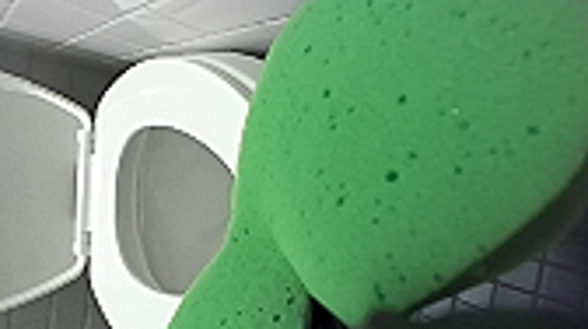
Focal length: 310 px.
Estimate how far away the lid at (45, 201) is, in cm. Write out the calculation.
Actual size ≈ 31.5 cm
Edge pixels: (45, 92), (45, 292)
Size in pixels = 292 - 92 = 200 px
Distance = focal length × actual size / size in pixels = 310 × 31.5 / 200 = 48.8 cm
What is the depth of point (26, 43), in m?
0.598
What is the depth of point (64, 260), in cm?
49.6
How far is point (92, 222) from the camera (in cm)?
49.5
